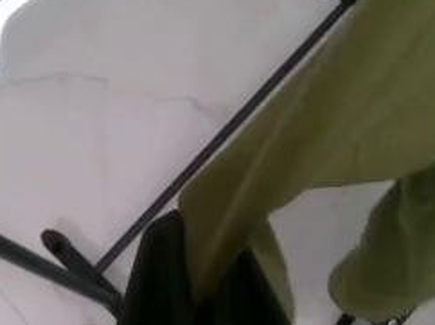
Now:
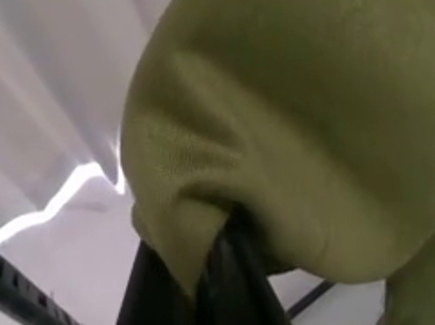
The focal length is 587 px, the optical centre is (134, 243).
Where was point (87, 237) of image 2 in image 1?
out of view
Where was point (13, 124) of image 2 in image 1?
out of view
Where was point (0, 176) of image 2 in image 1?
out of view
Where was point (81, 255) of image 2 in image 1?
out of view
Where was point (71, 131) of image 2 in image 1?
out of view
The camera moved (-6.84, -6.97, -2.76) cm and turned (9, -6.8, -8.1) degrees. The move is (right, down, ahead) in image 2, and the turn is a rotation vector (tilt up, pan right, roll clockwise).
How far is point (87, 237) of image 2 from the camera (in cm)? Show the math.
Same point in image 1: out of view, so can't triangulate
Depth by eye ~ 133.8 cm
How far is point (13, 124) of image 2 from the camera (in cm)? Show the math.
Same point in image 1: out of view, so can't triangulate
Depth by eye ~ 121.3 cm
